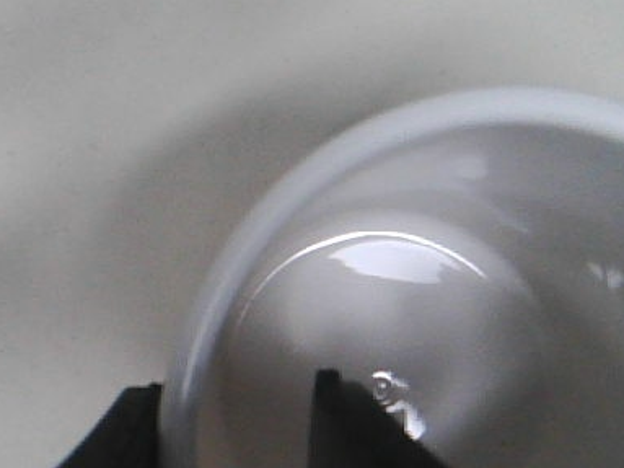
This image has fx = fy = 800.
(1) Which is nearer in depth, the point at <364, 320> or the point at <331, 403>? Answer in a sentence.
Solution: The point at <331, 403> is the nearer one.
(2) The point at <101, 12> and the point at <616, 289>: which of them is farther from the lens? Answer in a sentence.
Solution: The point at <101, 12> is the farther one.
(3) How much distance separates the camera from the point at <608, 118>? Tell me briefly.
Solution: Looks like 12.9cm.
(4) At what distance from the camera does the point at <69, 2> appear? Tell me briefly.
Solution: Close to 18.8cm.
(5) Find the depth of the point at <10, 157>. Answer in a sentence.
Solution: That's 18.4cm.
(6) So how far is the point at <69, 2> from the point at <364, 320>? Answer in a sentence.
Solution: It comes to 10.2cm.
